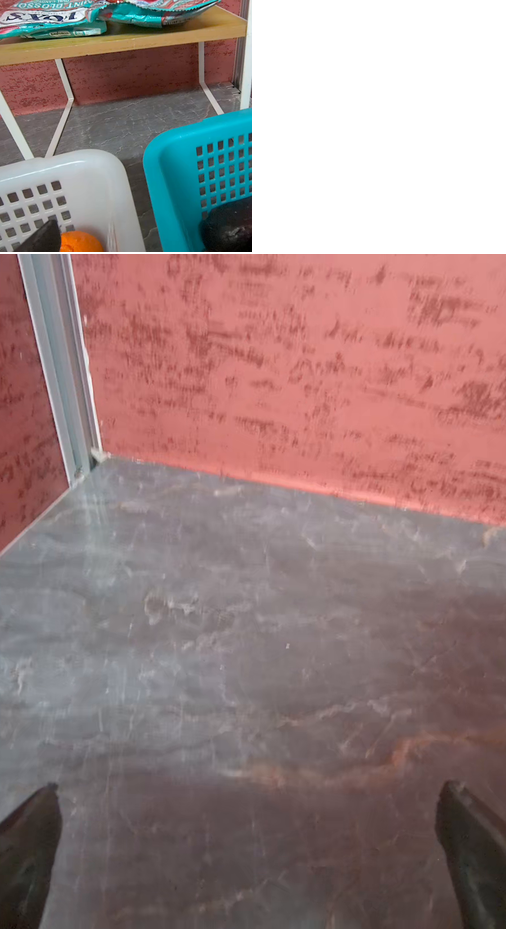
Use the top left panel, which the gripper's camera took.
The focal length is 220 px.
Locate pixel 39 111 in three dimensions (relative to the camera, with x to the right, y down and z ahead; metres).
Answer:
(-0.174, -0.030, 0.498)

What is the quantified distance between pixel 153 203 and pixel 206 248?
0.10 m

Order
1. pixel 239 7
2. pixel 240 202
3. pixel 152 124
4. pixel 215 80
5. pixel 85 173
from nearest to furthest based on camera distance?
pixel 85 173, pixel 240 202, pixel 152 124, pixel 239 7, pixel 215 80

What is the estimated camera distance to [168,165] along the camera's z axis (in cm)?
18.3

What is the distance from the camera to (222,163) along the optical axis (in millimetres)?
201

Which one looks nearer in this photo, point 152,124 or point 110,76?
point 152,124

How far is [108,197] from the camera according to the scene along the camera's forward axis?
15.2 centimetres

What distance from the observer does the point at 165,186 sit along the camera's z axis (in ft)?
0.48

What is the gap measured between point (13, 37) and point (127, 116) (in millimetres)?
210

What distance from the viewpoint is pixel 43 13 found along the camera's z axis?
25.8cm

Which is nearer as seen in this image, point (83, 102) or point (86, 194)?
point (86, 194)

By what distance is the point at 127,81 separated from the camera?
18.63 inches

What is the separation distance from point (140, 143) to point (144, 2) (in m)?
0.19

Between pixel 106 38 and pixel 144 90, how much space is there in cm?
25.5

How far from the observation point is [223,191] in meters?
0.21

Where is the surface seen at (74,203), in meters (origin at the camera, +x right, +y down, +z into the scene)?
(-0.038, 0.056, 0.190)

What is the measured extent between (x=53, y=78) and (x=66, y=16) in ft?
0.77

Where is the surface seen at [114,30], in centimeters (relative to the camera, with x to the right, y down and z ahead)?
(-1.2, -10.1, 24.8)

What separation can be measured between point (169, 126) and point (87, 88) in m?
0.20

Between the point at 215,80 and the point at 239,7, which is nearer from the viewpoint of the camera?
the point at 239,7

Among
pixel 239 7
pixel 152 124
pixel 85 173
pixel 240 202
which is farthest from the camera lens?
pixel 239 7

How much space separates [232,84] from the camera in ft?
1.58

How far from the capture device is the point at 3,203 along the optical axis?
0.660ft
